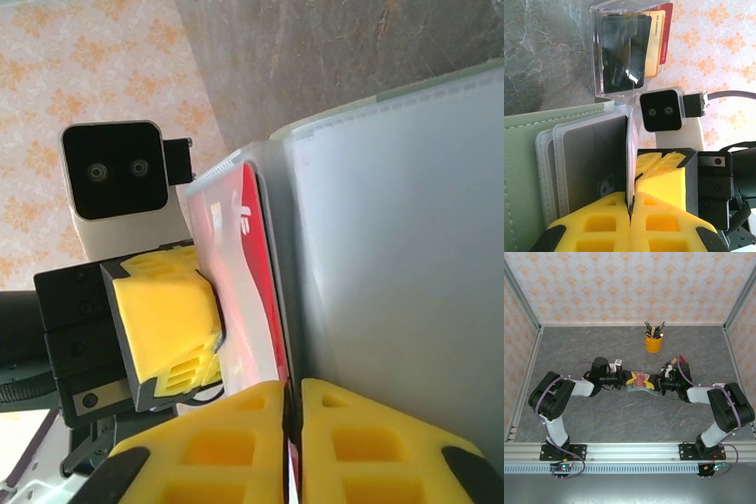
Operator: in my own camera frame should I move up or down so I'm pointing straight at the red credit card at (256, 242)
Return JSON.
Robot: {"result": "up"}
